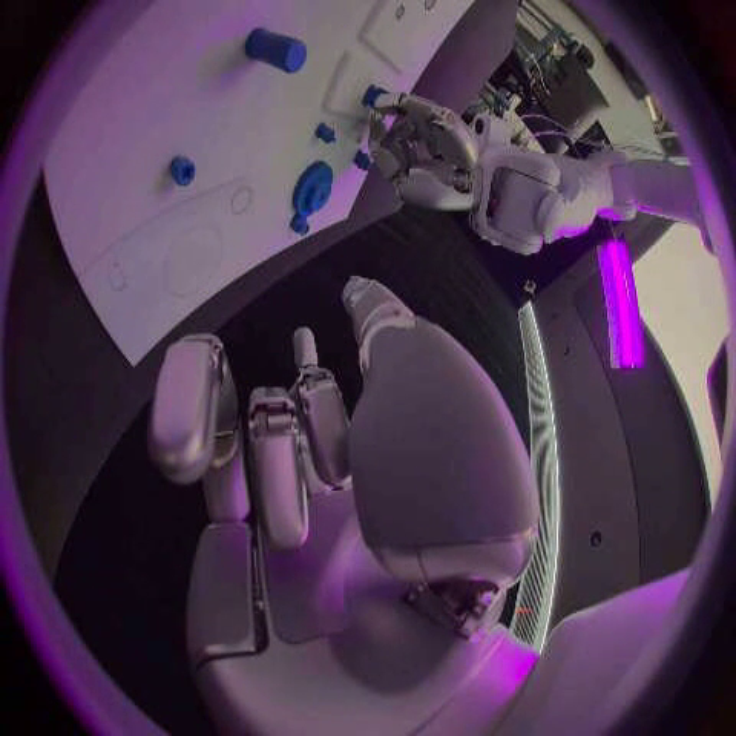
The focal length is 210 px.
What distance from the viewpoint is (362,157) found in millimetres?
244

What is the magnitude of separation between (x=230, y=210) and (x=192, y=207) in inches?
1.64

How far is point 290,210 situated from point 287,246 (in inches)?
2.10

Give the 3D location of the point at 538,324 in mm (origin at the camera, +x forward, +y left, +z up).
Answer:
(1866, -2056, 400)

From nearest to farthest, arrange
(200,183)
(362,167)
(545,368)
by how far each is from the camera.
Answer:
(200,183) → (362,167) → (545,368)

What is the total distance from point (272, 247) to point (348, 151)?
0.488 ft

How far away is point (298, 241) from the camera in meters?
0.302

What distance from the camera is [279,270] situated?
0.310 m

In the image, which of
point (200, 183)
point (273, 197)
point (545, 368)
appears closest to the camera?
point (200, 183)

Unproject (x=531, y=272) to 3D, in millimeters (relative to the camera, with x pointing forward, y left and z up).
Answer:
(2015, -2164, 973)

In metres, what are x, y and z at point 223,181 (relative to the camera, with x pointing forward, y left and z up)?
(0.118, 0.110, 0.118)

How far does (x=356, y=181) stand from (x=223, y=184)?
249 mm

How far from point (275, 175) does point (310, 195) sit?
5.8 cm

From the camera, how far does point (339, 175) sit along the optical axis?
25.1 cm

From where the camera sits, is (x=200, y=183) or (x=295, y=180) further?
(x=295, y=180)

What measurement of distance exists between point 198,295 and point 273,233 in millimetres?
108

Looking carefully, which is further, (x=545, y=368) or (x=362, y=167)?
(x=545, y=368)

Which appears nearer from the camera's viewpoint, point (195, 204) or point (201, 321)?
point (195, 204)

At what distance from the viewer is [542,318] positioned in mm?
1861

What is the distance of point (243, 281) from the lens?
245mm

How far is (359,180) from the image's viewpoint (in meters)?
0.305

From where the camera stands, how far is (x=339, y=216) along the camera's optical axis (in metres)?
0.346

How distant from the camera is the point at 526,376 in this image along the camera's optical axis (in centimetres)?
168.6
